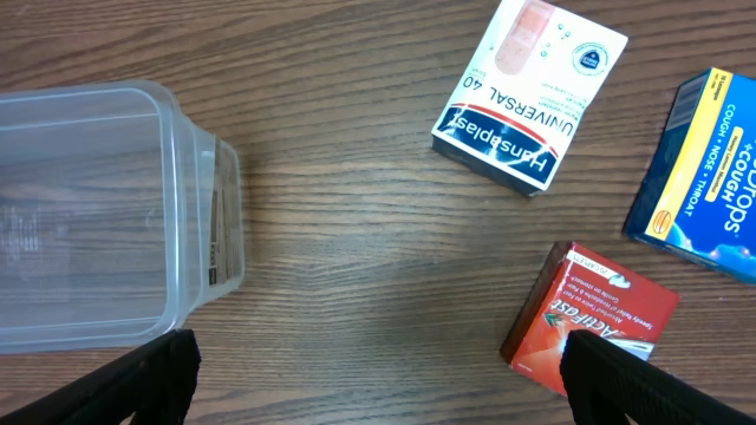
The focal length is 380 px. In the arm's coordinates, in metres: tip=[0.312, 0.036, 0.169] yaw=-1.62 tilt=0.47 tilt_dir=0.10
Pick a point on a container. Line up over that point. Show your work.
Container: pixel (122, 231)
Spot straight below the gripper: (394, 269)
Gap right in the picture ≈ -0.211 m
Gap up in the picture ≈ 0.025 m
Picture right, in the arm's axes = (cos(yaw), sin(yaw)) = (cos(-1.62), sin(-1.62)) = (-0.049, -0.999)
Picture up, in the arm's axes = (-sin(yaw), cos(yaw)) = (0.999, -0.049)
Move = gap right * picture right + gap up * picture up = -0.211 * (-0.049, -0.999) + 0.025 * (0.999, -0.049) = (0.035, 0.210) m
New position = tip + move = (0.312, 0.036) + (0.035, 0.210) = (0.347, 0.246) m
Distance to move = sqrt(0.035^2 + 0.210^2) = 0.213 m
Lined up to begin with (within 0.02 m)? 0.213 >= 0.02, so no
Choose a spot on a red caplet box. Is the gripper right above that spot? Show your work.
Red caplet box: pixel (588, 295)
Spot straight below the gripper: (394, 269)
Gap right in the picture ≈ 0.118 m
Gap up in the picture ≈ -0.009 m
Picture right, in the arm's axes = (cos(yaw), sin(yaw)) = (cos(-1.62), sin(-1.62)) = (-0.049, -0.999)
Picture up, in the arm's axes = (-sin(yaw), cos(yaw)) = (0.999, -0.049)
Move = gap right * picture right + gap up * picture up = 0.118 * (-0.049, -0.999) + (-0.009) * (0.999, -0.049) = (-0.015, -0.117) m
New position = tip + move = (0.312, 0.036) + (-0.015, -0.117) = (0.297, -0.081) m
Distance to move = sqrt((-0.015)^2 + (-0.117)^2) = 0.118 m
Lined up (within 0.02 m)? 0.118 >= 0.02, so no
